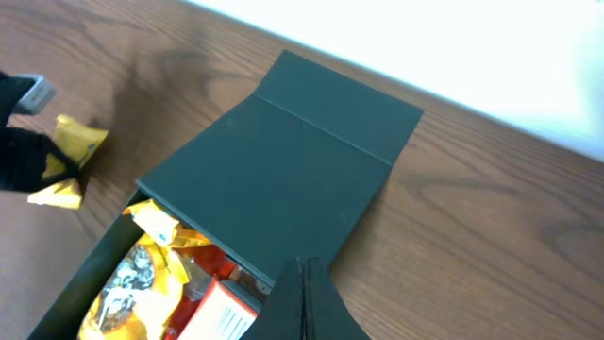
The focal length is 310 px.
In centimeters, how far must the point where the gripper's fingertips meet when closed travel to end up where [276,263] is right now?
17.1

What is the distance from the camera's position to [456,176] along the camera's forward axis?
0.328 m

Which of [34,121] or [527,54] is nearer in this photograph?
[527,54]

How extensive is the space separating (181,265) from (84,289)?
0.363 ft

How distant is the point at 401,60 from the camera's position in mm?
358

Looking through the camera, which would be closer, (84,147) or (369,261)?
(369,261)

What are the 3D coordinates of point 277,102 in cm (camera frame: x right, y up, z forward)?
(-2.7, 8.4, 39.2)

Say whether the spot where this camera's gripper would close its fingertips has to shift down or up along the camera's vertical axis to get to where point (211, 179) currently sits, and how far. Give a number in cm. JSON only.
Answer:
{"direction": "up", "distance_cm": 2.3}

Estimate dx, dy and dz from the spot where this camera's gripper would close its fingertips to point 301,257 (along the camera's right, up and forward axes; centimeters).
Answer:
(0.2, -4.2, 16.9)

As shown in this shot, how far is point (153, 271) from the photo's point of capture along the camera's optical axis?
0.287 m

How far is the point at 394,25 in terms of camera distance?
32.0cm

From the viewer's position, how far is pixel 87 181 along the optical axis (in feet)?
1.356

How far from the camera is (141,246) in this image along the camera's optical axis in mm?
309

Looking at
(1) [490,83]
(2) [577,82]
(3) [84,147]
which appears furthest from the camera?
(3) [84,147]

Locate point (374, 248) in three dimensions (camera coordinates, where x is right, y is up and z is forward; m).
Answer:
(0.079, -0.085, 0.322)

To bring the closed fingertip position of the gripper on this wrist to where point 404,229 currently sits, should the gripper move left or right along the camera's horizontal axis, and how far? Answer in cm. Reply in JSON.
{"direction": "right", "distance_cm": 11.1}

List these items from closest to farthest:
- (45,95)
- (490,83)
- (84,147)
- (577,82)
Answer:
(577,82) < (490,83) < (45,95) < (84,147)

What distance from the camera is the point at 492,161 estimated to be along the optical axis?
326 millimetres

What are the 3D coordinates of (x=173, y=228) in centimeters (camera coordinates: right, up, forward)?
(-11.8, -5.6, 28.5)

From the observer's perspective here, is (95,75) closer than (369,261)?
No

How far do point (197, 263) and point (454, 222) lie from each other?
26.7 centimetres

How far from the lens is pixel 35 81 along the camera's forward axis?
0.336 m

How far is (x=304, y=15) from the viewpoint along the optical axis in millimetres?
389

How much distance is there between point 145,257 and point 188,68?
0.890ft

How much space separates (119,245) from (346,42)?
349mm

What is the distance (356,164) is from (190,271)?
0.205 meters

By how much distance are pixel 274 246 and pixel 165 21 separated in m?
0.409
